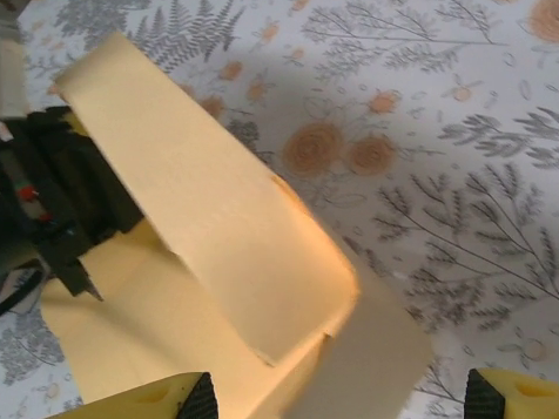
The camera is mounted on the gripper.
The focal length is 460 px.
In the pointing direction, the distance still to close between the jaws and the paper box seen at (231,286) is 1.6 in.
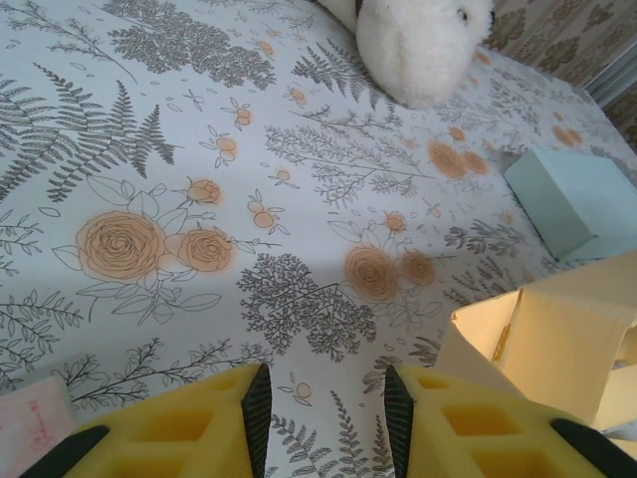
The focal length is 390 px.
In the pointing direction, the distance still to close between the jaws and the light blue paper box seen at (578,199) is 10.4 in.
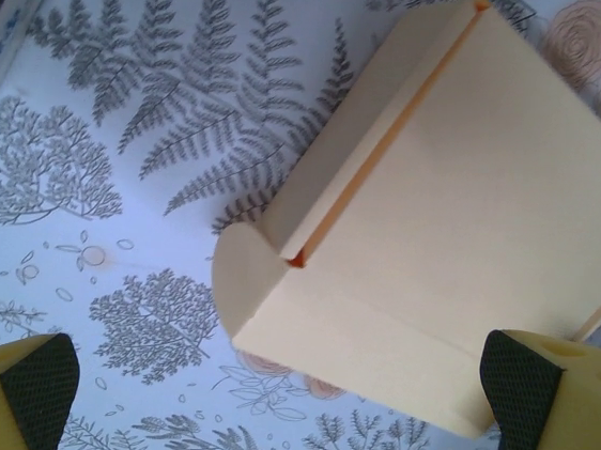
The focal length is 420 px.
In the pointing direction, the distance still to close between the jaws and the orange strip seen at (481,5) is 2.7 in.
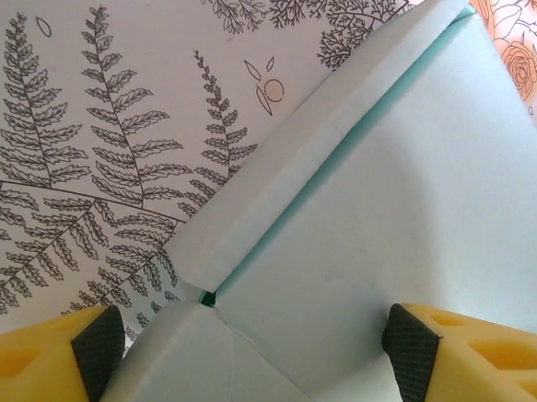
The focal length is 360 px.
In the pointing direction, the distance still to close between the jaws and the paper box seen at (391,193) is 0.4 in.
